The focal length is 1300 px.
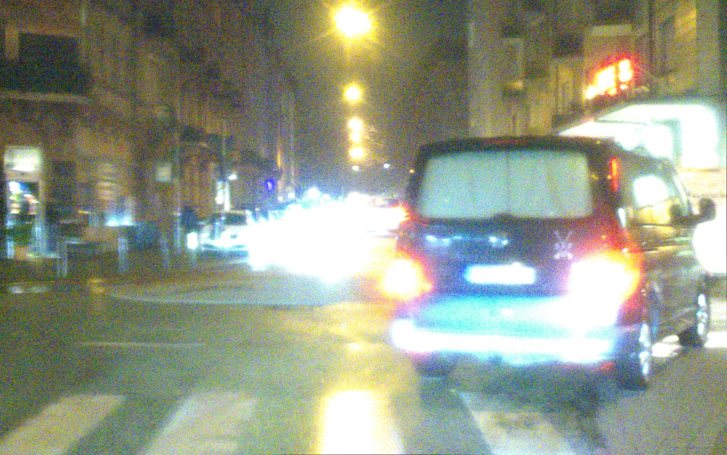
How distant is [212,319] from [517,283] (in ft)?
24.3

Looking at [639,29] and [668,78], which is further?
[639,29]

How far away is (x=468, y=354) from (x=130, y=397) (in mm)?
2592

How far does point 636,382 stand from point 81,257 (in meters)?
28.6

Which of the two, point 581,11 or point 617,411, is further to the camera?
point 581,11

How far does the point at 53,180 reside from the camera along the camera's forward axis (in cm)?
3655

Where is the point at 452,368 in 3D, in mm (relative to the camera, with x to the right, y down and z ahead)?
(660, 1040, 9355)

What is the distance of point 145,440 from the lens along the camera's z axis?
8078 millimetres

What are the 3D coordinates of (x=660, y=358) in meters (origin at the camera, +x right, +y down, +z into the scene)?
(2.25, 1.01, 9.76)

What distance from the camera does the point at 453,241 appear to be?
367 inches

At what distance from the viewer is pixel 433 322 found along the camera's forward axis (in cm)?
942

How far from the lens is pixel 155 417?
29.3 feet

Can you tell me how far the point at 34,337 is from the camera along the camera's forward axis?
14.4m

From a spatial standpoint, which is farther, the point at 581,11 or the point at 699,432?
the point at 581,11

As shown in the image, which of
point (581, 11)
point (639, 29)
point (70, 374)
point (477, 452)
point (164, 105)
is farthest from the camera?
point (164, 105)

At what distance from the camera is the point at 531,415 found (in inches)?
356

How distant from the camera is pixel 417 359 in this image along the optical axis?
9.43 meters

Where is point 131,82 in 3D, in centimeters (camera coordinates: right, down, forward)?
(-789, -480, 4458)

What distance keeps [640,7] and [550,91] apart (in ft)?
60.1

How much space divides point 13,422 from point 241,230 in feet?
94.7

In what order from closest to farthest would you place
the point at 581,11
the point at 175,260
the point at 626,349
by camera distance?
the point at 626,349 < the point at 175,260 < the point at 581,11

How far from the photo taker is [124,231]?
42.7m

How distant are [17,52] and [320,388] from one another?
89.9 ft
